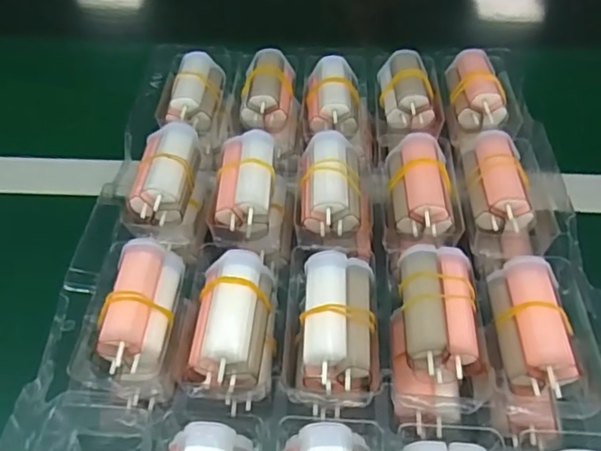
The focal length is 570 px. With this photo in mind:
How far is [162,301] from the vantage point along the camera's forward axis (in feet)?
0.97

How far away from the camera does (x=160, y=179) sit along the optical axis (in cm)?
33.7

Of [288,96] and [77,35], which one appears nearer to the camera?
[288,96]

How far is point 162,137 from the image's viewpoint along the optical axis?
364 mm

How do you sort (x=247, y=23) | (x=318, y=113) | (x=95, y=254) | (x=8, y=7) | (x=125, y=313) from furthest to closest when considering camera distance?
1. (x=247, y=23)
2. (x=8, y=7)
3. (x=318, y=113)
4. (x=95, y=254)
5. (x=125, y=313)

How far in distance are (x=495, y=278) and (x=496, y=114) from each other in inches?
5.62

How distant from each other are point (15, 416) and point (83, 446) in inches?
1.37

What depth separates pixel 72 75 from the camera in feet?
5.22

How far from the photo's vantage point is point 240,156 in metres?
0.36

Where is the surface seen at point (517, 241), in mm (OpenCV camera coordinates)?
(134, 10, 355)

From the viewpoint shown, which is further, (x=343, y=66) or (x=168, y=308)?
(x=343, y=66)

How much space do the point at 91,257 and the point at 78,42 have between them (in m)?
1.46

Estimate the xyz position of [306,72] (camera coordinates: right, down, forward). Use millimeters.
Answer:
(5, -117, 435)

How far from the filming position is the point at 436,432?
29.0 centimetres

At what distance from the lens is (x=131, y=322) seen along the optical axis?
279mm

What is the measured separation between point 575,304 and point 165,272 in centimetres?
21.7

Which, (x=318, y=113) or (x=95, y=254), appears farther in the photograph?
(x=318, y=113)

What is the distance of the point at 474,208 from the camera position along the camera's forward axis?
13.68 inches

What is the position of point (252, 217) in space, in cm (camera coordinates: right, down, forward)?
(-2.9, -0.4, 33.6)

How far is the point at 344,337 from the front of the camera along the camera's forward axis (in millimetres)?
272

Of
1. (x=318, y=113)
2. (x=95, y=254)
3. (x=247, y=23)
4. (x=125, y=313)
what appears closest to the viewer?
(x=125, y=313)

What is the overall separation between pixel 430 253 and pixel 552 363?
0.08 meters

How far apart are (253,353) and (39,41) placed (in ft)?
4.97
